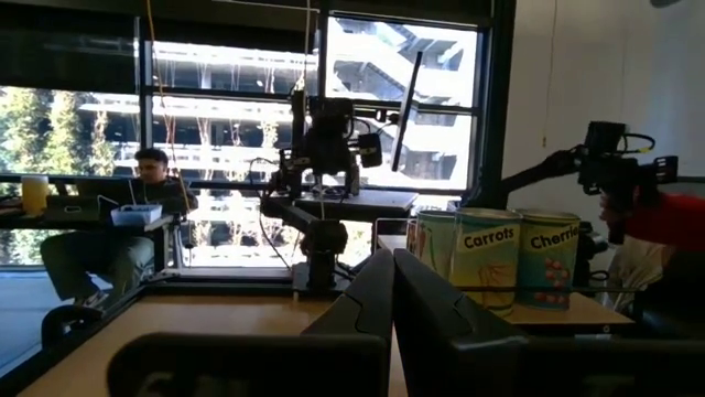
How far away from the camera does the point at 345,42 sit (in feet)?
9.385

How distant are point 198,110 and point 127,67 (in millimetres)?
625

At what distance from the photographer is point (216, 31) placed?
2777 mm

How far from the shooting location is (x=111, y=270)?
6.527 feet

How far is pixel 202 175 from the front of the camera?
290.9cm

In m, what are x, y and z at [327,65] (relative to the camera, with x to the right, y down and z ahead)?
(-0.228, -1.106, 2.883)

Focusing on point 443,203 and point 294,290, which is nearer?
point 294,290

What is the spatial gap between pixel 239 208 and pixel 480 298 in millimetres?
2804

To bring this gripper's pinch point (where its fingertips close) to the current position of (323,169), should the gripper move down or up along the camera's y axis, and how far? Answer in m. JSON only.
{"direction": "up", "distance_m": 0.076}

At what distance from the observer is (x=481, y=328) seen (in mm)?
61

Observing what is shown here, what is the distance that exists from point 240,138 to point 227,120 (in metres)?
0.176

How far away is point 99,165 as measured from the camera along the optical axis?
111.27 inches

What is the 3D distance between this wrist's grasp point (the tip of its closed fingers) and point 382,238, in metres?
0.587

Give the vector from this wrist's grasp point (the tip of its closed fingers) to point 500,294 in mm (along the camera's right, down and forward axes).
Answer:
(133, 73, 241)

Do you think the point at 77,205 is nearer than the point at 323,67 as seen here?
Yes

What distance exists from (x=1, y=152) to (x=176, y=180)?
63.56 inches

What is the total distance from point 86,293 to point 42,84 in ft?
5.969

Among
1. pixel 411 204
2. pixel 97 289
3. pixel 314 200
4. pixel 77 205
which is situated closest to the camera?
pixel 314 200

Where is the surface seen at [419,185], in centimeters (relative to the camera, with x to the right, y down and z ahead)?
(54.7, -14.1, 308.4)

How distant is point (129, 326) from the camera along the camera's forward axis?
589 millimetres

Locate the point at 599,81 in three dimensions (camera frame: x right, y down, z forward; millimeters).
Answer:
(1709, -848, 2468)

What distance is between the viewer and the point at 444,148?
10.095 ft

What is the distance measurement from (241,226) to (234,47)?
1437mm

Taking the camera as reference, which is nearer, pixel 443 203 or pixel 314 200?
pixel 314 200

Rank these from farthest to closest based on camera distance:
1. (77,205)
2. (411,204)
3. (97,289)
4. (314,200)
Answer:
1. (97,289)
2. (77,205)
3. (411,204)
4. (314,200)

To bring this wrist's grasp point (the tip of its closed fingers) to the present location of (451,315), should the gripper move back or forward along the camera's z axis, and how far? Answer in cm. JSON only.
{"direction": "back", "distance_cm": 4.5}

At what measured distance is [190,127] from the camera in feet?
9.447
